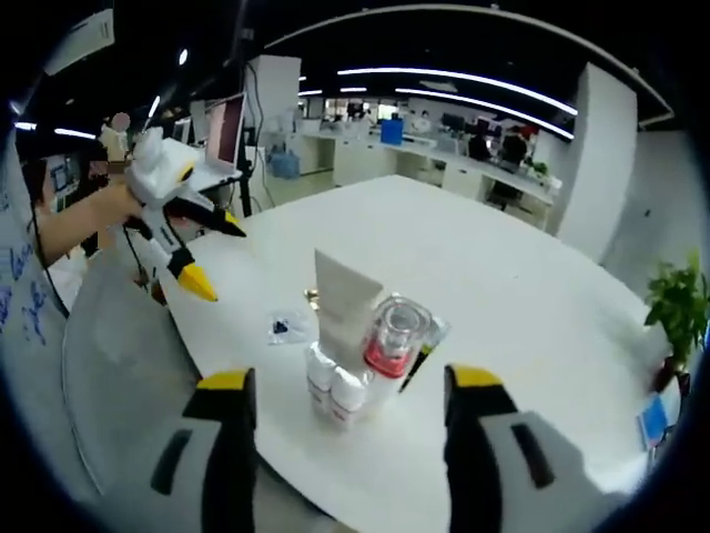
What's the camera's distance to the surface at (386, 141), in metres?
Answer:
2.596 metres
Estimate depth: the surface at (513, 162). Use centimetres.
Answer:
270.8 centimetres
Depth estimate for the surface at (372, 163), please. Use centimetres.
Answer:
262.5 centimetres
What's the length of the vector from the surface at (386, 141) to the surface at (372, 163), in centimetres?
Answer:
37.0 centimetres
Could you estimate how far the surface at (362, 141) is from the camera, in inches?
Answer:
101.3 inches
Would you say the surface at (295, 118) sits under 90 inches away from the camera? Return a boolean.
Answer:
False
